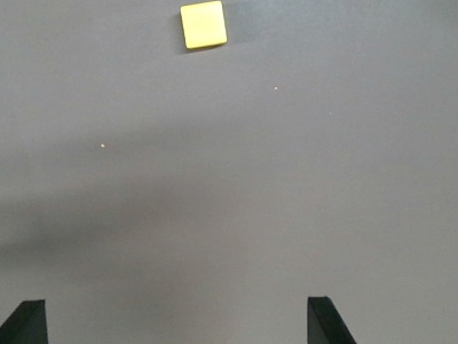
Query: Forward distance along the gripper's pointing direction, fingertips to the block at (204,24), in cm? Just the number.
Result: 38.8
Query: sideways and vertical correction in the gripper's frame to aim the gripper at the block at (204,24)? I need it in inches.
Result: 0.5 right, 6.3 up
